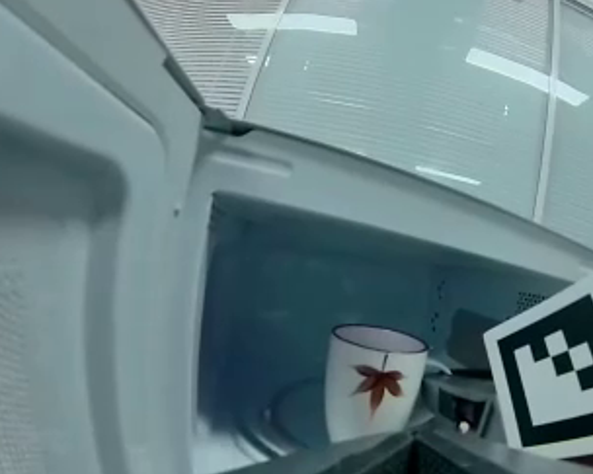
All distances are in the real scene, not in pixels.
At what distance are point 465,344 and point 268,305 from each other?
0.263m

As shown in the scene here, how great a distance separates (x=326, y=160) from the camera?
0.483 feet

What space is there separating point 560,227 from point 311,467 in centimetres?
113.8

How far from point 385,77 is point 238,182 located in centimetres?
103.6

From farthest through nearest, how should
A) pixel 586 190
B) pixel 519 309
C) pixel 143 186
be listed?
pixel 586 190
pixel 519 309
pixel 143 186

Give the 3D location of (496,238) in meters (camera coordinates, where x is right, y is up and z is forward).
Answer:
(0.123, 0.003, 0.156)

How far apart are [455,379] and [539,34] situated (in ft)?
4.722

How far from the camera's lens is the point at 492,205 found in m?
0.154

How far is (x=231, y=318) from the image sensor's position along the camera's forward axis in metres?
0.379

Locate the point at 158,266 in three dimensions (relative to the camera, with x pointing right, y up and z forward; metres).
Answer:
(-0.052, -0.010, 0.115)

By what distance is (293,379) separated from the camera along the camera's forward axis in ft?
1.120

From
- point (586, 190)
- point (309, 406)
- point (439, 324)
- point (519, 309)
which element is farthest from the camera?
point (586, 190)

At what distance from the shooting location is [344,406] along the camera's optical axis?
183mm

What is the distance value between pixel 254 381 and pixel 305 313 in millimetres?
117

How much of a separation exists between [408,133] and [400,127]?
3.3cm

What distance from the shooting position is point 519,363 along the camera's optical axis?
0.298 ft

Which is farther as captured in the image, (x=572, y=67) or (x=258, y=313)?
(x=572, y=67)

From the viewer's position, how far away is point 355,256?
1.338 ft

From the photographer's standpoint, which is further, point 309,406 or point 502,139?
point 502,139

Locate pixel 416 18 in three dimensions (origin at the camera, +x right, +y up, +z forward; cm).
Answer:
(38.0, 86.3, 97.3)

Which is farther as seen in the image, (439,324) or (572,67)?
(572,67)

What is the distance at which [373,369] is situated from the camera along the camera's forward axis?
17.3cm

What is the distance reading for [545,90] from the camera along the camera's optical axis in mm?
816
